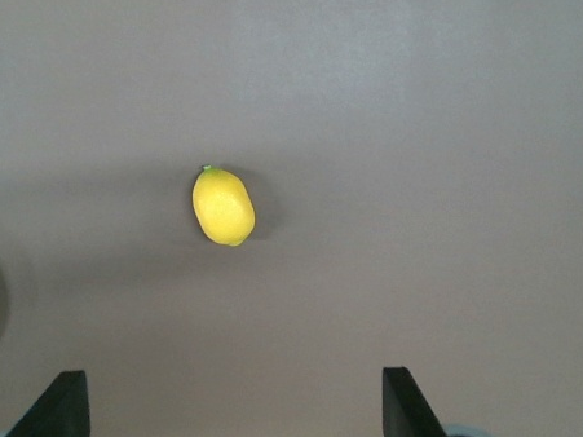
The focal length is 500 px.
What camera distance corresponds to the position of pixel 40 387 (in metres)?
0.621

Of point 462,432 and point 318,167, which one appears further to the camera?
point 462,432

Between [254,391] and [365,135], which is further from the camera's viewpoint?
[254,391]

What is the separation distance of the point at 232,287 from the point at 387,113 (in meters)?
0.273

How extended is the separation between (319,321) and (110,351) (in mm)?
261

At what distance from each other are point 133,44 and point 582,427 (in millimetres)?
729

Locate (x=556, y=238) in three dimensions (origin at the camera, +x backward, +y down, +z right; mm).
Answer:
(-609, 23, 315)

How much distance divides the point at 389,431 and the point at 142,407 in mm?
563

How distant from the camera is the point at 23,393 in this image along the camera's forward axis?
62.2 cm

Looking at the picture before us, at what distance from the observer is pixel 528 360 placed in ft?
2.114

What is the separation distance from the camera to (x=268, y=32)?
1.766ft

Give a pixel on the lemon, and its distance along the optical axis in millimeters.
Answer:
(222, 207), 520 millimeters

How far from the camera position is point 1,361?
611mm

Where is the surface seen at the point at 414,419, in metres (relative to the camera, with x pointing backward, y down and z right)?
(-0.122, 0.048, 0.029)

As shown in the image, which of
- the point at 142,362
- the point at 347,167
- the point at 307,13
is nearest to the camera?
the point at 307,13

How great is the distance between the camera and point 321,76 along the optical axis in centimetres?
55.2

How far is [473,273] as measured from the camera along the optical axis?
61.4 centimetres

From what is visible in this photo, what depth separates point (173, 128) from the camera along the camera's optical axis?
55.7cm
